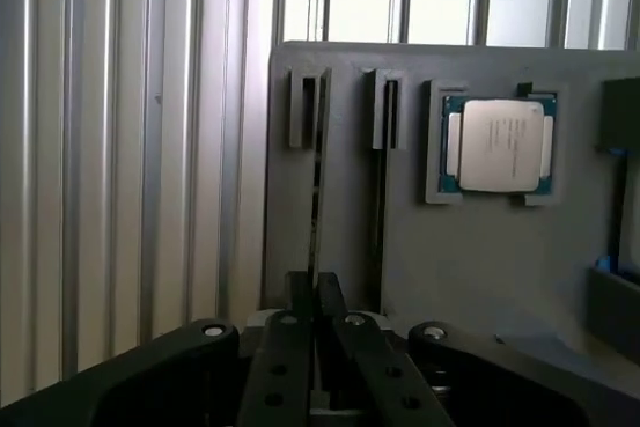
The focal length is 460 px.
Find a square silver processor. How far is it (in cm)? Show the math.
Pixel: (501, 146)
Endpoints: (502, 100), (502, 191)
Apparent span = 191 - 100 = 91 px
Real span ≈ 4.2 cm
Depth = focal length * real span / apparent span = 460 * 4.2 / 91 = 21.2 cm
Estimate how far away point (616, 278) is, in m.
0.211
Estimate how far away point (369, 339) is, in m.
0.099
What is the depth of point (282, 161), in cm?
22.4
